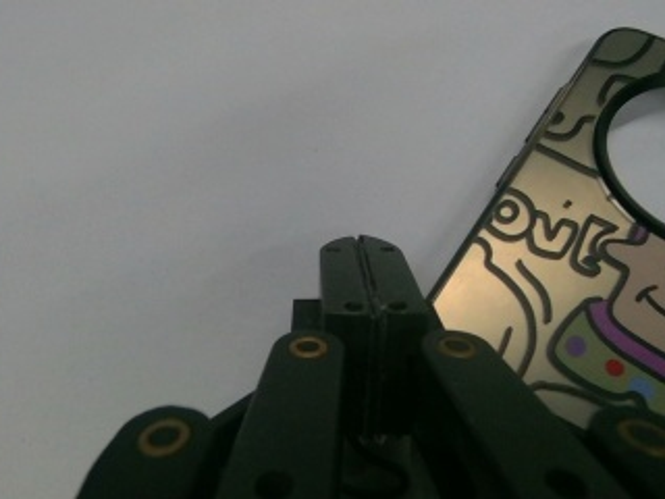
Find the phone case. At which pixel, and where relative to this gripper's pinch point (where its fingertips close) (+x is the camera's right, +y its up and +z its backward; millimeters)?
(620, 258), offset (65, 5, 4)

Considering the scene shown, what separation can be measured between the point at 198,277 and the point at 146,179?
0.038 meters

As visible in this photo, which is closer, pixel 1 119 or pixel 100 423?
pixel 100 423

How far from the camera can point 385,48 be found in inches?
6.04

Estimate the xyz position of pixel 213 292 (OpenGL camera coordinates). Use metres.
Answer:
(-0.033, -0.012, -0.122)

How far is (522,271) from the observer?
0.110 meters

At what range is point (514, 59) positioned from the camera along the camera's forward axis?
0.149 m

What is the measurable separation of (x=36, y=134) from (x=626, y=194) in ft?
0.582

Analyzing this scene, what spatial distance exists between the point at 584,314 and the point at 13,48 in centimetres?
20.7

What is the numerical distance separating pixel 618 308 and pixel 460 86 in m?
0.081

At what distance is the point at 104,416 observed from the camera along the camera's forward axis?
0.110m

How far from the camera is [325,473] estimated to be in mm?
44

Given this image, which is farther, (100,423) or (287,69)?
(287,69)

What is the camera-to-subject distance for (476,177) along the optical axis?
132mm

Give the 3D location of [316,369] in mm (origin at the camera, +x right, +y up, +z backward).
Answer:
(-2, -16, -60)

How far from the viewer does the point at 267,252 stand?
0.413 ft

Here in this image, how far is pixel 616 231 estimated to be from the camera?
0.113 metres
